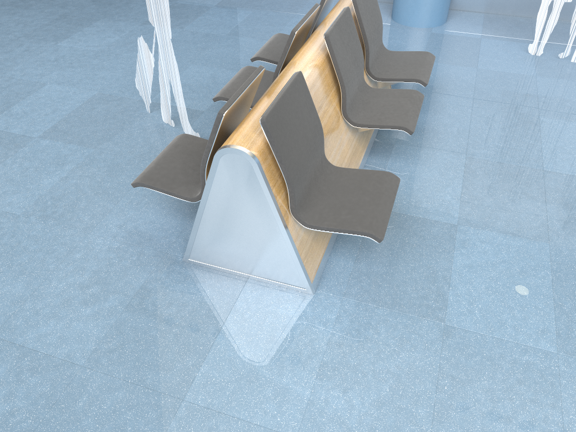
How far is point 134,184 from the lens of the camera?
2532 mm

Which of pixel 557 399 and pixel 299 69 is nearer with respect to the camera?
pixel 557 399

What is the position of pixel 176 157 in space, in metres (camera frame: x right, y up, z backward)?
(-0.60, 0.31, -2.68)

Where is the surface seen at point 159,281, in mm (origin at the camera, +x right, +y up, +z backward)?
(-658, -335, -2553)

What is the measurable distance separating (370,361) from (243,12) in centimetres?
456

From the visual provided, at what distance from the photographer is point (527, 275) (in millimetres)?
2574

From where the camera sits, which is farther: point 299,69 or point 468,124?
point 468,124

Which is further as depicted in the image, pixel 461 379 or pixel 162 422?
pixel 461 379

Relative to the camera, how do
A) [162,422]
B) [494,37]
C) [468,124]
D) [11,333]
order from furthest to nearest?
[494,37] > [468,124] > [11,333] > [162,422]

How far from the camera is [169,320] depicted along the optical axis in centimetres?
237

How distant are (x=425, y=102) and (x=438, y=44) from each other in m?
1.24

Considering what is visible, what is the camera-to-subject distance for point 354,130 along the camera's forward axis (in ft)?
10.5

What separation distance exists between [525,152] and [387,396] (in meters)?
2.18

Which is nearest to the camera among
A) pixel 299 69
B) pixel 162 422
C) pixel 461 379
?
pixel 162 422

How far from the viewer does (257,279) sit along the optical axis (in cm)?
255

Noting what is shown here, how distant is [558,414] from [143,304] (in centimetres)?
188

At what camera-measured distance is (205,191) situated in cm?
227

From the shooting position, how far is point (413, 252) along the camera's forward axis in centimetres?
271

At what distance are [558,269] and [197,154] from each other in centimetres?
201

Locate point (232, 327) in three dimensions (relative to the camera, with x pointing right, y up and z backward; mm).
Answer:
(-262, -523, -2336)

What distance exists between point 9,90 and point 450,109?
3613mm

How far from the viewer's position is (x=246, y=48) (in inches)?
189

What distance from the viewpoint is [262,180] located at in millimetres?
2115
